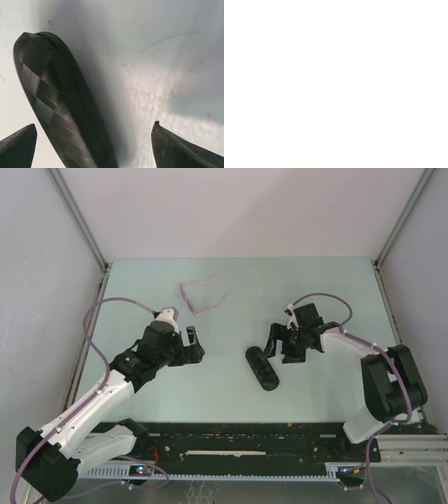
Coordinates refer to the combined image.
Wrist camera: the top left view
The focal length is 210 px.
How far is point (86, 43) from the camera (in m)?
0.17
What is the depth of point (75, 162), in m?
0.18
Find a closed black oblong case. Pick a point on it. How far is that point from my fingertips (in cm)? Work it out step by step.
Where the fingertips would meet: pixel (93, 129), depth ≈ 14.9 cm
Closed black oblong case: pixel (65, 112), depth ≈ 15.4 cm
Forward = object depth - fingertip depth = 15.4 - 14.9 = 0.5 cm
Right of the fingertips ≈ -2.1 cm
Down from the fingertips ≈ -1.1 cm
Total distance = √(forward² + right² + down²) = √(0.5² + (-2.1)² + (-1.1)²) = 2.4 cm
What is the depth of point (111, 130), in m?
0.20
